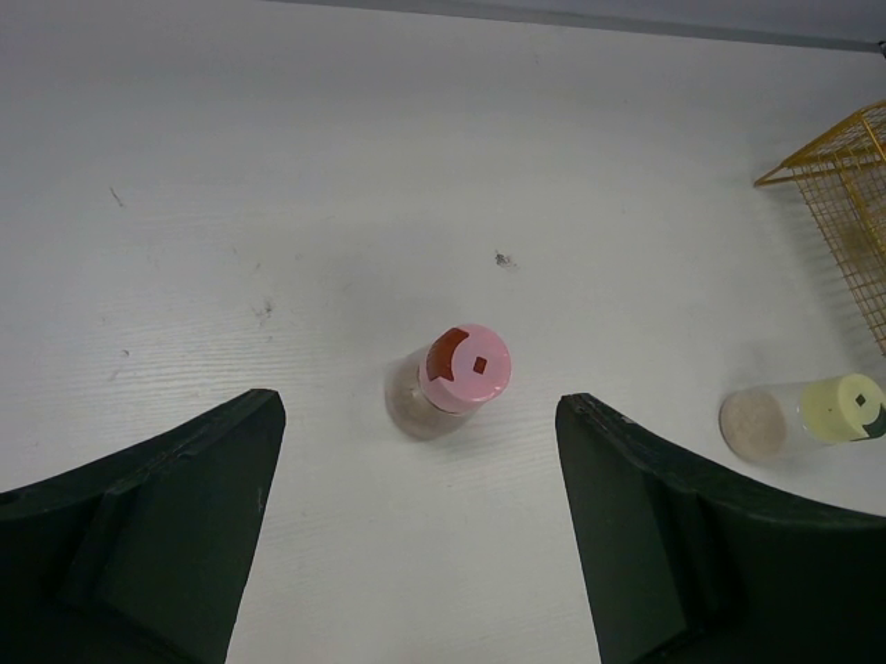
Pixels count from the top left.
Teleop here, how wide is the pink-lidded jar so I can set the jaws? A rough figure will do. 48 mm
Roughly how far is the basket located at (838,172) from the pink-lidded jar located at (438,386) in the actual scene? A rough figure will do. 581 mm
